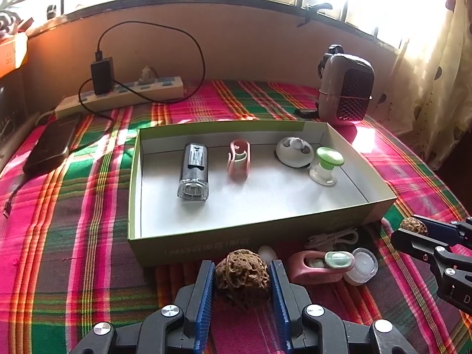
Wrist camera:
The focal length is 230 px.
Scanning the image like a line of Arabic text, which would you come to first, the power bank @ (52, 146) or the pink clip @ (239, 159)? The pink clip.
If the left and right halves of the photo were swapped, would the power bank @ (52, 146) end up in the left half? No.
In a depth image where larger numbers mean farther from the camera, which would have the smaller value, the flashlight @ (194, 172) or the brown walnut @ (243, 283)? The brown walnut.
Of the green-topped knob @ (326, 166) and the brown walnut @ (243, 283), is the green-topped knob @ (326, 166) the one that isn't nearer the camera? Yes.
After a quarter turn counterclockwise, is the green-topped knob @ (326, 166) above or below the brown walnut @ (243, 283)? Above.
